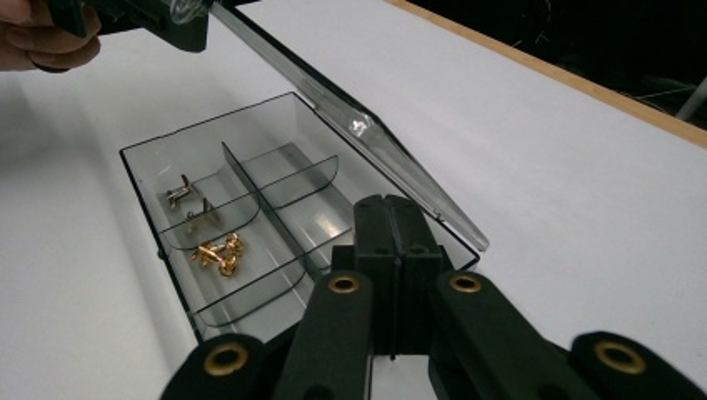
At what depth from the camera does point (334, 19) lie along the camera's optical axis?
47.1 centimetres

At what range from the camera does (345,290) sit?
70 mm

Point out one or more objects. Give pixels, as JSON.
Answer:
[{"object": "lid", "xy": [359, 125]}]

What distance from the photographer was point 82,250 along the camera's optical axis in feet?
0.726

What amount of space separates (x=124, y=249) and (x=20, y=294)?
0.177ft

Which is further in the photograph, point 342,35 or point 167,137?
point 342,35

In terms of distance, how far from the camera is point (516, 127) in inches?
12.42

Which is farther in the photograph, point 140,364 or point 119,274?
point 119,274

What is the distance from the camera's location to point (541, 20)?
1604 mm

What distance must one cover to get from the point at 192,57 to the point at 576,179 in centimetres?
39.0

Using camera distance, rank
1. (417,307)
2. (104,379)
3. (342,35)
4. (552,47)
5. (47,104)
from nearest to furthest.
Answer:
1. (417,307)
2. (104,379)
3. (47,104)
4. (342,35)
5. (552,47)

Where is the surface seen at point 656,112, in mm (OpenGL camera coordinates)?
(311, 91, -367)

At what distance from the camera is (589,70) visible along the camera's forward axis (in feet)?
5.175

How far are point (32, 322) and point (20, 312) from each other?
1.1 cm

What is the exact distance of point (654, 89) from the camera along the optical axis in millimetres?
1509

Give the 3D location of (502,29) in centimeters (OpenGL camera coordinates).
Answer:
(66.7, 76.2, -159.2)

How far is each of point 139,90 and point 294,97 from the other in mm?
183

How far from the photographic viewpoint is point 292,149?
0.288m
